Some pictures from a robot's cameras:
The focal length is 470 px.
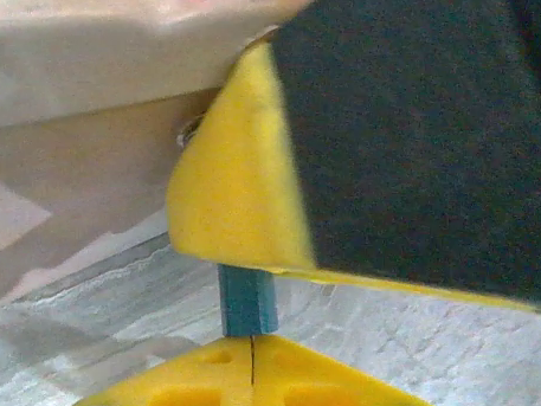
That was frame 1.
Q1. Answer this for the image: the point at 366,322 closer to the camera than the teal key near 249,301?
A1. No.

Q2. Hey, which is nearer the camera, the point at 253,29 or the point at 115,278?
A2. The point at 253,29.

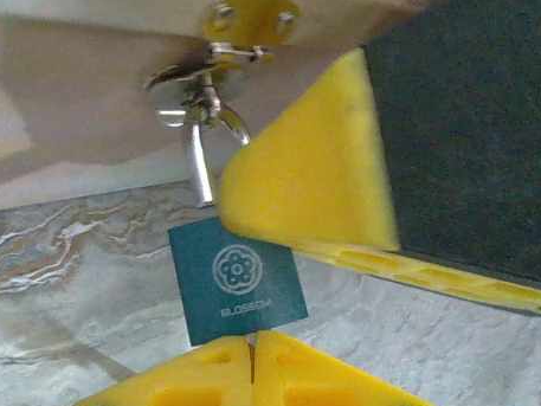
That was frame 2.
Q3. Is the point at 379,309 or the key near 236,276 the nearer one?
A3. The key near 236,276.

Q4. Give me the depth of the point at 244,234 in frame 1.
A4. 7.1 cm.

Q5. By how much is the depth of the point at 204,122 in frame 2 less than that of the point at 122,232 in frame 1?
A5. 2.5 cm.

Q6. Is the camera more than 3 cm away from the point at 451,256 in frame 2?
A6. Yes.

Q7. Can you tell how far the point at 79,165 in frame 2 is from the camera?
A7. 10.9 cm.

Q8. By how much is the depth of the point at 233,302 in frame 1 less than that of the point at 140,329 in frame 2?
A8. 3.2 cm.

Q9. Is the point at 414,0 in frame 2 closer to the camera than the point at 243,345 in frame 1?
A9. No.

